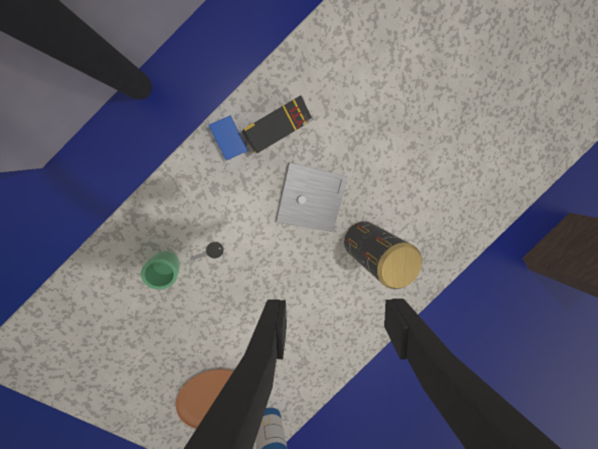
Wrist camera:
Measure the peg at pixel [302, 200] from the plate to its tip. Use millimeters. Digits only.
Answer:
9
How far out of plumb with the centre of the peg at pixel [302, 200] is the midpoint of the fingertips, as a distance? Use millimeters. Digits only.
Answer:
68
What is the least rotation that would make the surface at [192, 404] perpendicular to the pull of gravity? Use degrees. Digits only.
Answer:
0
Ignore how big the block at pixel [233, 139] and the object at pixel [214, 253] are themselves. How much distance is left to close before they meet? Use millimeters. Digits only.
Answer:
123
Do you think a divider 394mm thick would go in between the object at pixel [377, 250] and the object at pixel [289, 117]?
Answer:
No
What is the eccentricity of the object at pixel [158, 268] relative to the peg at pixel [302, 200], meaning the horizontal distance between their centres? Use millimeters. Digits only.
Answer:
222
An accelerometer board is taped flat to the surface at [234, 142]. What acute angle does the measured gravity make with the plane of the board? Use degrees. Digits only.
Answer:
90
